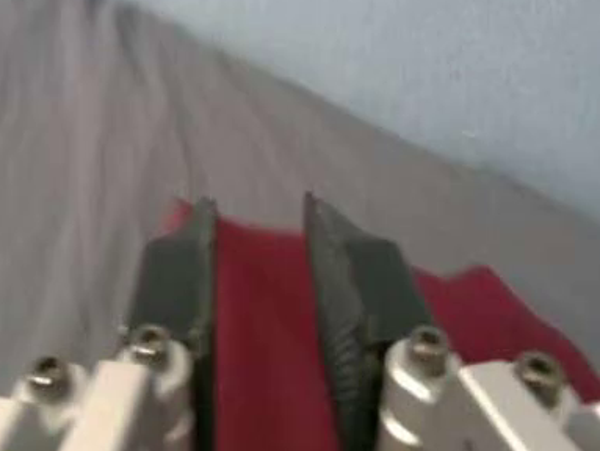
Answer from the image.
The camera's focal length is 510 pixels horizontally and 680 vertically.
Prompt: Camera distance of the spot at pixel column 555, row 146? (in cm) Reply in plain English.
Response: The camera is 41.9 cm from the spot at pixel column 555, row 146.

Prompt: Can you tell how far the spot at pixel column 7, row 299 is from the camera? (in cm) Reply in plain English.
Response: 31.0 cm or so.

Prompt: What's the straight distance from the spot at pixel column 439, row 221 over to the spot at pixel column 246, row 182? (in cm) Reply in plain English.
Response: Roughly 14.4 cm.

